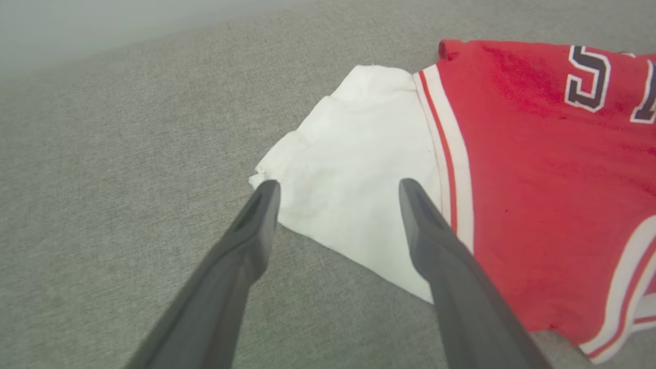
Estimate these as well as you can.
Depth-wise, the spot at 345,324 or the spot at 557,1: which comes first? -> The spot at 345,324
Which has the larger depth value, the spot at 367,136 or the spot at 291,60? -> The spot at 291,60
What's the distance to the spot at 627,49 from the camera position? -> 24.4 cm
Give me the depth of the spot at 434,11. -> 27.9 cm
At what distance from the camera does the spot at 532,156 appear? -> 17.6 cm
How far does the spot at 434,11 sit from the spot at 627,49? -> 18.7 cm
